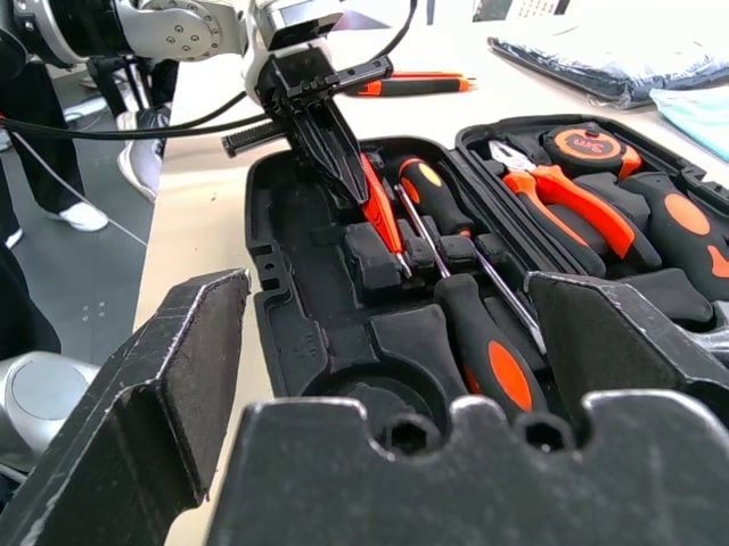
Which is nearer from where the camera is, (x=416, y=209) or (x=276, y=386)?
(x=276, y=386)

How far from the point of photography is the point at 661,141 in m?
0.398

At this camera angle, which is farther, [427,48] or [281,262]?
[427,48]

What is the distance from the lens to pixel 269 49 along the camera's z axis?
267 millimetres

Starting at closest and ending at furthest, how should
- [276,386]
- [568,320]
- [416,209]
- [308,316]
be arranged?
[568,320]
[276,386]
[308,316]
[416,209]

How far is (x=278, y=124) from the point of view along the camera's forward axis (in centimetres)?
30.2

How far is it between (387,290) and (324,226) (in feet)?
0.236

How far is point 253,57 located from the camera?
0.278 m

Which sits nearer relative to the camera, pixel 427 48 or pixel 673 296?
pixel 673 296

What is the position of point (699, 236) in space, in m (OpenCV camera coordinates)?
(0.188, -0.018, 0.246)

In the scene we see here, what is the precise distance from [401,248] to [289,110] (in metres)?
0.114

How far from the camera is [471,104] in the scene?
1.534 feet

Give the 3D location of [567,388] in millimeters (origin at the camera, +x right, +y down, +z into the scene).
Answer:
(41, 23, 87)

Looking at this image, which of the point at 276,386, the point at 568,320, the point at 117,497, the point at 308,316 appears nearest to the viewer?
the point at 117,497

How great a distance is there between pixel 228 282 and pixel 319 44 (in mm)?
236

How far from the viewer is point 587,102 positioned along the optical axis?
46.3 cm

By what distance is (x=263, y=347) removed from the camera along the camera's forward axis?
195mm

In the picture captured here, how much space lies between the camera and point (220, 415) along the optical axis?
77 millimetres

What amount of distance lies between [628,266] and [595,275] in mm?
35

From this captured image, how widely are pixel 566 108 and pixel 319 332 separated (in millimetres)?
389

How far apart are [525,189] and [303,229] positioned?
5.67 inches

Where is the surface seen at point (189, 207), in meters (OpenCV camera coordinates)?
(-0.123, -0.045, 0.324)

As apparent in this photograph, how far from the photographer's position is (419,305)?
0.785ft
